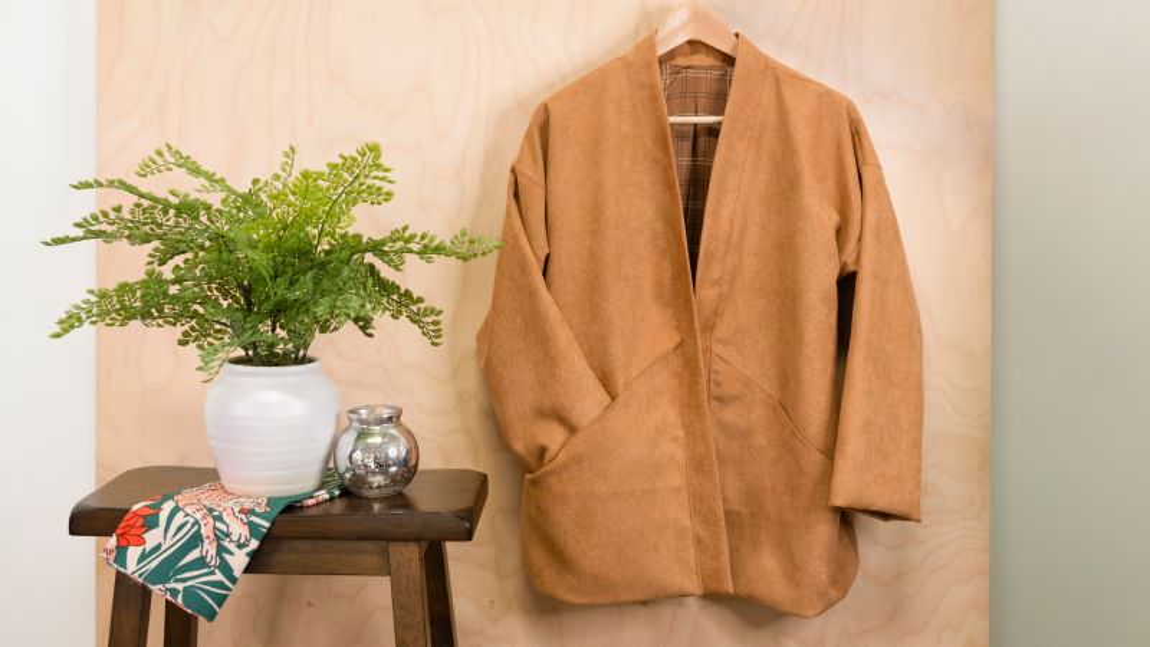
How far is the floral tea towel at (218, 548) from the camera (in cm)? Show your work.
Edges: (187, 612), (332, 470)
Real size ≈ 26.5 cm
Apparent size = √((332 − 187)² + (612 − 470)²) = 203 px
Focal length ≈ 870 px
Distance = focal length × real size / apparent size = 870 × 26.5 / 203 = 113.6 cm
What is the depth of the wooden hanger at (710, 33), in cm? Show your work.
Edges: (699, 3), (678, 123)
Real size ≈ 20.7 cm
Apparent size = √((699 − 678)² + (123 − 3)²) = 122 px
Distance = focal length × real size / apparent size = 870 × 20.7 / 122 = 147.6 cm
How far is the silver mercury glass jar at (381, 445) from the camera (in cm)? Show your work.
Edges: (376, 405), (376, 498)
Real size ≈ 13.0 cm
Apparent size = 498 − 405 = 93 px
Distance = focal length × real size / apparent size = 870 × 13.0 / 93 = 121.6 cm
